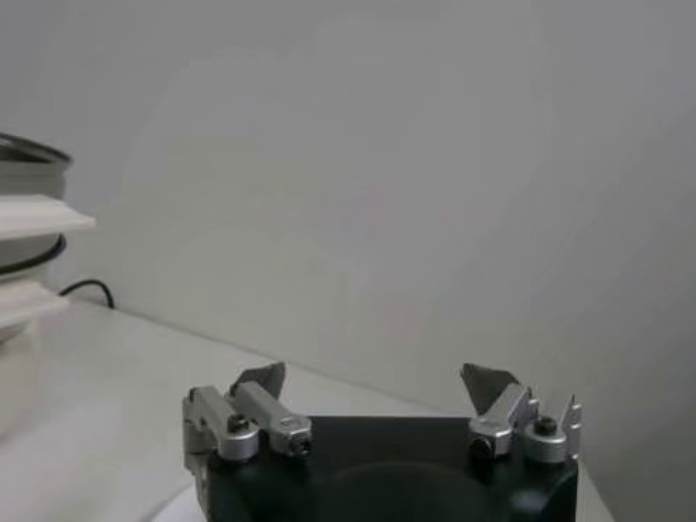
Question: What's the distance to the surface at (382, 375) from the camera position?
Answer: 58.4 centimeters.

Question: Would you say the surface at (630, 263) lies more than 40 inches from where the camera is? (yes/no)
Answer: No.

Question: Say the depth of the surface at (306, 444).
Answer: 14.6 centimeters.

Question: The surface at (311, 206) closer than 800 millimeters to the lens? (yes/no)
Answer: Yes.

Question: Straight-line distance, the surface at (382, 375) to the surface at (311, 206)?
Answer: 22.8 centimeters.

